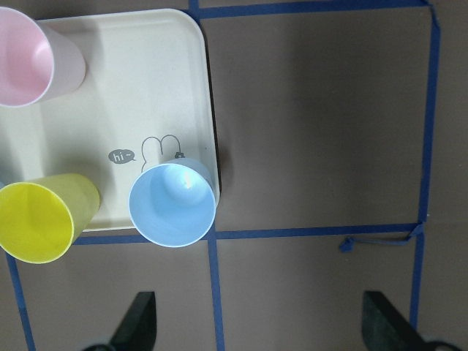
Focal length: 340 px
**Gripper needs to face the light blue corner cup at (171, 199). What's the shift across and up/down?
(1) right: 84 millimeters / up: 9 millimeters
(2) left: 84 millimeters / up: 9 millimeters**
2

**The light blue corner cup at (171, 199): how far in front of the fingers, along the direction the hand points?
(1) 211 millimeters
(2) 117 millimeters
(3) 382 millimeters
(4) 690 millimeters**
1

